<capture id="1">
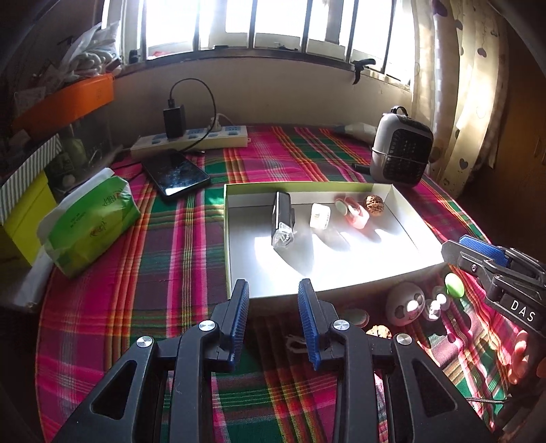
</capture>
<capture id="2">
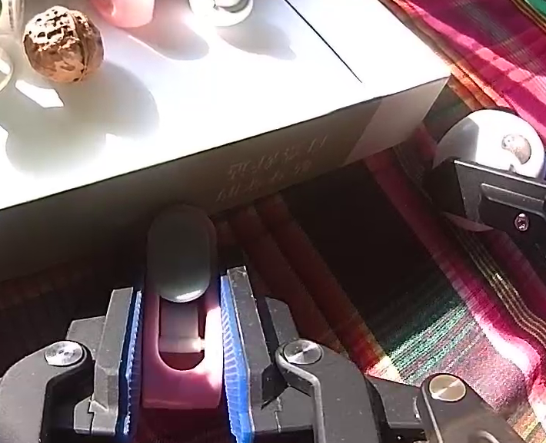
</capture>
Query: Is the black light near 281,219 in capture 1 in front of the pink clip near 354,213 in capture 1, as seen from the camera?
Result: yes
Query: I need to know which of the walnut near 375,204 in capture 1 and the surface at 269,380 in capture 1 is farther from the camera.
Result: the walnut near 375,204 in capture 1
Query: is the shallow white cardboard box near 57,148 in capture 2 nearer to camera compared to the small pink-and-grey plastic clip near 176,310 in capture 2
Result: no
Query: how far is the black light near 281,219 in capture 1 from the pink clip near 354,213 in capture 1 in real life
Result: 10 centimeters
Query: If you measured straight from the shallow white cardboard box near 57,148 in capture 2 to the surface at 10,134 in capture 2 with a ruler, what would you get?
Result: 2 centimeters
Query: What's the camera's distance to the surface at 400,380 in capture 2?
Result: 13 centimeters
